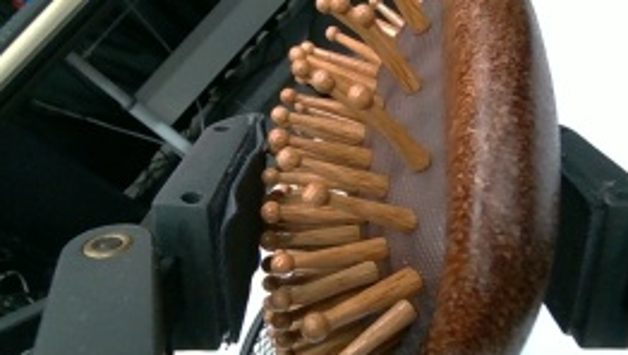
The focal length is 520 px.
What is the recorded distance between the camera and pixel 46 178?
4.824 feet

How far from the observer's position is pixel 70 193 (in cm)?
151.3

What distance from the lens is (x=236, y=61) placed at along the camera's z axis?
205.7cm

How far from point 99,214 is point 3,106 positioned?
744mm

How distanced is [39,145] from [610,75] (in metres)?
1.396

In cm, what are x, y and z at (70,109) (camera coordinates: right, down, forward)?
(-74.7, -21.2, 164.2)

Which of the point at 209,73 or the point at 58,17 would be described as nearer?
the point at 58,17

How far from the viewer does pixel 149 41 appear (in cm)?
175.7

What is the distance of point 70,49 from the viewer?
91.2 centimetres

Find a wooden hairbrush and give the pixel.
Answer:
(444,181)

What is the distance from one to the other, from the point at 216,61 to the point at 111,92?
12.92 inches

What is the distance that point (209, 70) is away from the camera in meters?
1.620

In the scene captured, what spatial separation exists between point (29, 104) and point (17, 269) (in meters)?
0.530

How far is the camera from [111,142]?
1.787 metres

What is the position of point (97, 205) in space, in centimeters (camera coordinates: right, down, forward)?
(-62.9, 7.9, 155.9)

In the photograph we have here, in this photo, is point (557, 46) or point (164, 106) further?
point (164, 106)

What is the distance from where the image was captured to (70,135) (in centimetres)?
169.5
